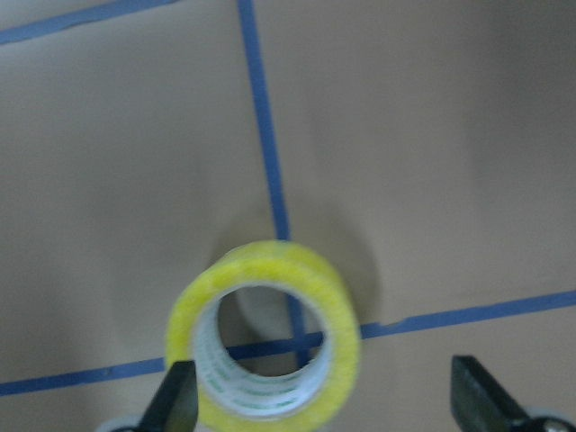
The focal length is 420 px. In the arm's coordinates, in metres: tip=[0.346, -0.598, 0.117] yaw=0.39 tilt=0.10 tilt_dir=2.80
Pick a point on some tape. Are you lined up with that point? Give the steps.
Tape: pixel (240, 400)
Spot straight below the gripper: (321, 315)
Error right in the image ≈ -0.050 m
Error up in the image ≈ -0.058 m
Image right, in the arm's axes = (cos(yaw), sin(yaw)) = (cos(0.39), sin(0.39)) = (0.925, 0.380)
Image up, in the arm's axes = (-sin(yaw), cos(yaw)) = (-0.380, 0.925)
Move = error right * image right + error up * image up = -0.050 * (0.925, 0.380) + (-0.058) * (-0.380, 0.925) = (-0.024, -0.073) m
Target = tip + move = (0.346, -0.598) + (-0.024, -0.073) = (0.322, -0.671) m
Length of the move = sqrt((-0.024)^2 + (-0.073)^2) = 0.077 m
Lined up (within 0.02 m)? 0.077 >= 0.02, so no
